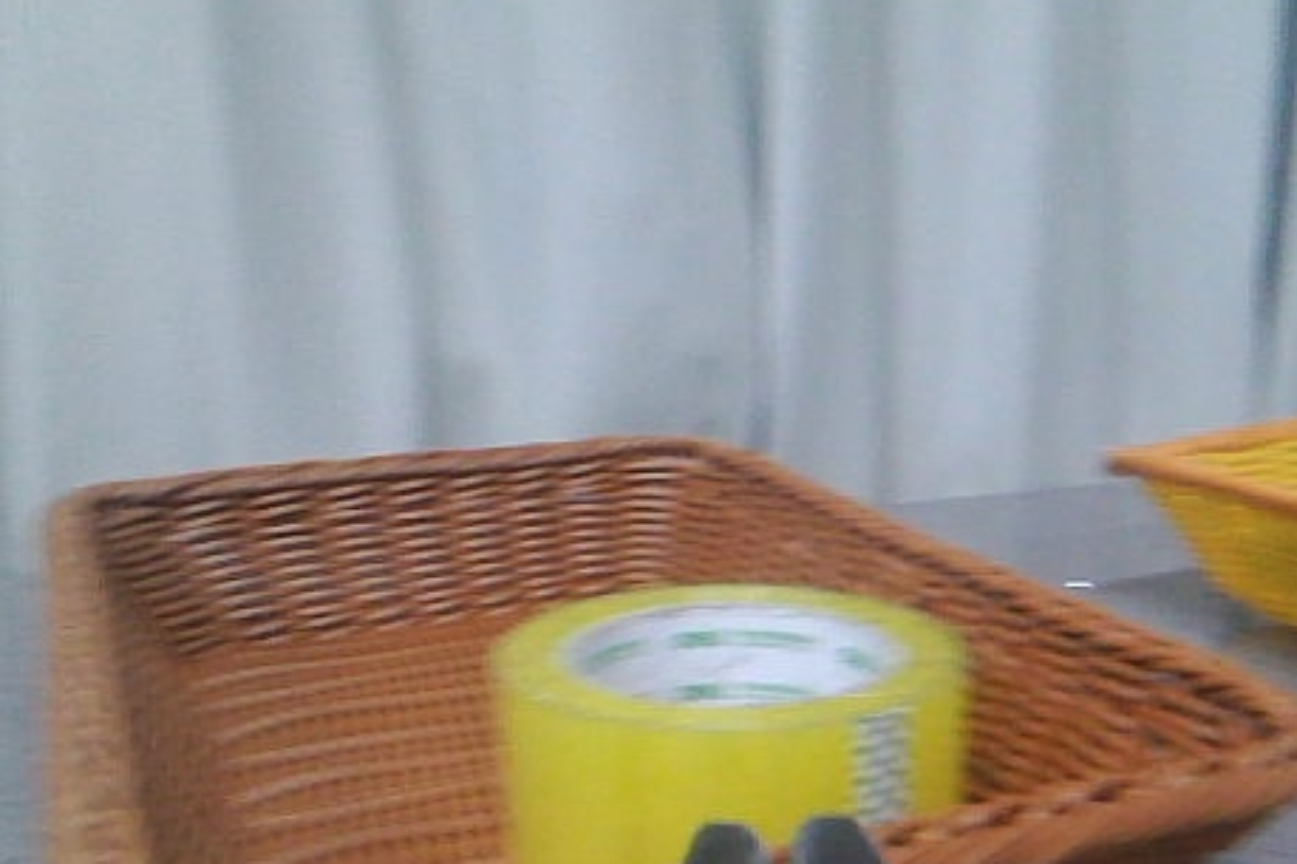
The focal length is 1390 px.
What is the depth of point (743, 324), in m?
0.675
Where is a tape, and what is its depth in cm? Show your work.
Pixel: (664, 715)
Edges: (504, 759), (964, 662)
Size in pixels = sqrt((964 - 504)^2 + (759 - 662)^2) = 470 px
True size: about 10.6 cm
Distance from the camera = focal length * true size / size in pixels = 1390 * 10.6 / 470 = 31.3 cm
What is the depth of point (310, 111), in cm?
58.5
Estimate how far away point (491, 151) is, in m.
0.627
